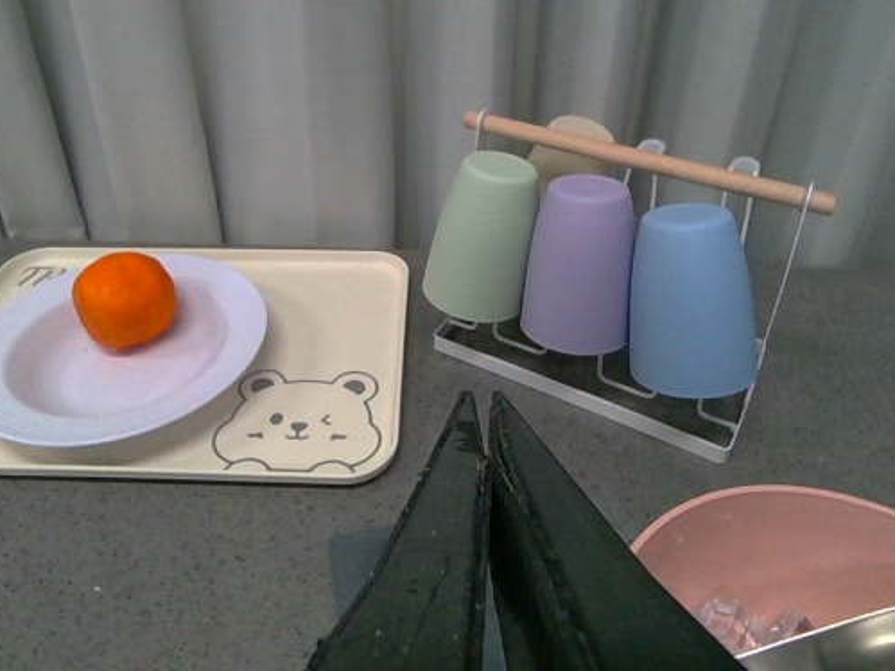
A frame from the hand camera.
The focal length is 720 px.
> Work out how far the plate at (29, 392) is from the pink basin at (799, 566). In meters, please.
0.501 meters.
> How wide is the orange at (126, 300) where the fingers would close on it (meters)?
0.075 meters.
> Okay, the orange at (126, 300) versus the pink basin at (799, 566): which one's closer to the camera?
The pink basin.
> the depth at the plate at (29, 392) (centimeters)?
52.1 centimeters.
